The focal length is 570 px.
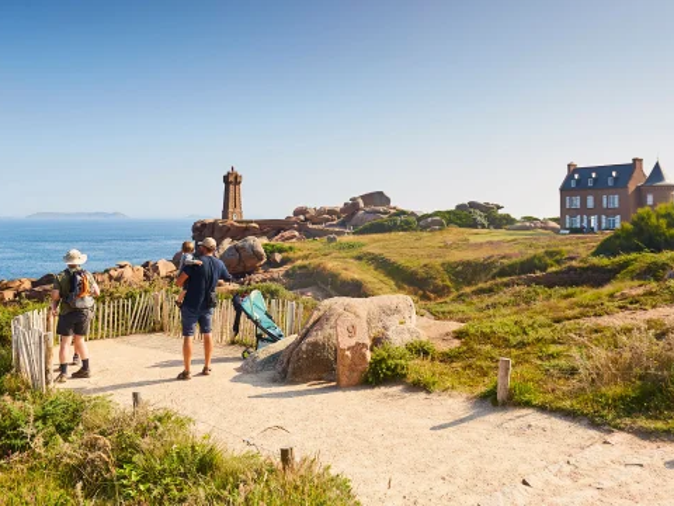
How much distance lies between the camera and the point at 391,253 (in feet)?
128

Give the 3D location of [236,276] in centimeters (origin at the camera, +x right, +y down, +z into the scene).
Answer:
(-722, 167, 4104)

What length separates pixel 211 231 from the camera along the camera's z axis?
59.7 m

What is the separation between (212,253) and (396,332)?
4.03 metres

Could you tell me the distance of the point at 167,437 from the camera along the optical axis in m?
6.40

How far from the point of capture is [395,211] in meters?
68.7

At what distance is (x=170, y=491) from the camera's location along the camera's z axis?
5.60 meters

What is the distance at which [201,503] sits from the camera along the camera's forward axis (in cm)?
512

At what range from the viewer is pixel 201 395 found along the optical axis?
8948 mm

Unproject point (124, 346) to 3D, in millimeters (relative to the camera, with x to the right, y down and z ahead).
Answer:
(-4999, 2196, 13430)

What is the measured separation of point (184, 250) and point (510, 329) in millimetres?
7422

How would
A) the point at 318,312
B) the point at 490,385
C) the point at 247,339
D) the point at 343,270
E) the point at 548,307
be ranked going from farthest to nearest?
the point at 343,270 > the point at 548,307 > the point at 247,339 > the point at 318,312 > the point at 490,385

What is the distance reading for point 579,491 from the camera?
563 cm

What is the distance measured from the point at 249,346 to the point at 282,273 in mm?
25032

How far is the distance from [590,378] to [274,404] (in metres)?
4.62

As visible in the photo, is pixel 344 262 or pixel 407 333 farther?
pixel 344 262

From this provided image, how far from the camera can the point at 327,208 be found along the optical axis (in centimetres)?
7332

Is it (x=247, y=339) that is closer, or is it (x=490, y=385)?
(x=490, y=385)

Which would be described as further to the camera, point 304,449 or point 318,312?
point 318,312

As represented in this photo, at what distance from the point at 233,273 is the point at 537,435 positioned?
3586cm

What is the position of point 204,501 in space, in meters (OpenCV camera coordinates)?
(-1.19, 2.22, 5.11)

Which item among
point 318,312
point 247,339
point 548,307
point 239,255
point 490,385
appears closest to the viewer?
point 490,385

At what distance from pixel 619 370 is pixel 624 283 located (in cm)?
1329
